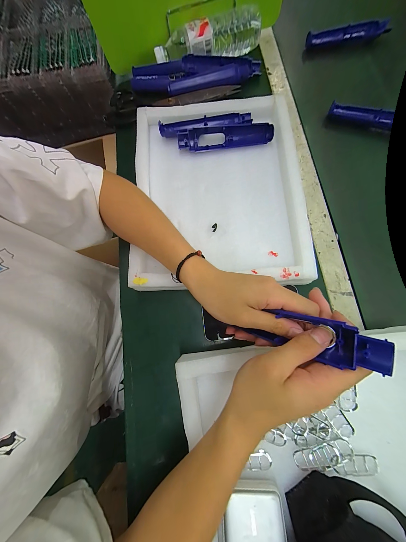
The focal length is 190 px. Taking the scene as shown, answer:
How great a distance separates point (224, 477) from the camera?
0.18 meters

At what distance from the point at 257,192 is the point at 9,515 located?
49.5 cm

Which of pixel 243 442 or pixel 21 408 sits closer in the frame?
pixel 243 442

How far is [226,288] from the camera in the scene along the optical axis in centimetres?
21.2

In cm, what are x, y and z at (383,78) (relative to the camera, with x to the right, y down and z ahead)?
(45.8, -48.8, 47.7)

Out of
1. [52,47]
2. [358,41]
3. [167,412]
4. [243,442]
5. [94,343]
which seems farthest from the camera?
[52,47]

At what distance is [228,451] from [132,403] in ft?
0.59

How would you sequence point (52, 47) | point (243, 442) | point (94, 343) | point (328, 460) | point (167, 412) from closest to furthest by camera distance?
point (243, 442) → point (328, 460) → point (167, 412) → point (94, 343) → point (52, 47)

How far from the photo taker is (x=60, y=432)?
256 millimetres

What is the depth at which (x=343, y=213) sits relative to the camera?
20.20 inches

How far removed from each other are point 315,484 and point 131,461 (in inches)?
9.67

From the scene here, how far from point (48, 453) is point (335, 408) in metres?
0.37

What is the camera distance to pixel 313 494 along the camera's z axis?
0.22 m

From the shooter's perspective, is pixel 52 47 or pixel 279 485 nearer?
pixel 279 485

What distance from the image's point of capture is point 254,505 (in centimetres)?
22.0

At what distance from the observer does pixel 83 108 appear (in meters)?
0.67

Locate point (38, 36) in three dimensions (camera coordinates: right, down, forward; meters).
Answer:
(-0.574, -0.818, 0.657)

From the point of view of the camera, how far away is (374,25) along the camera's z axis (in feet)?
1.38

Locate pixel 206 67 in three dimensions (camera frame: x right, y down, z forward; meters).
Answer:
(0.007, -0.425, 0.394)

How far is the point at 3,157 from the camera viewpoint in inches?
7.63

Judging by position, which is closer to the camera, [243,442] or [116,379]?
[243,442]

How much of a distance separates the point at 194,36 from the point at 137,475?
0.77m

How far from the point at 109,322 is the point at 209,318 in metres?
0.28
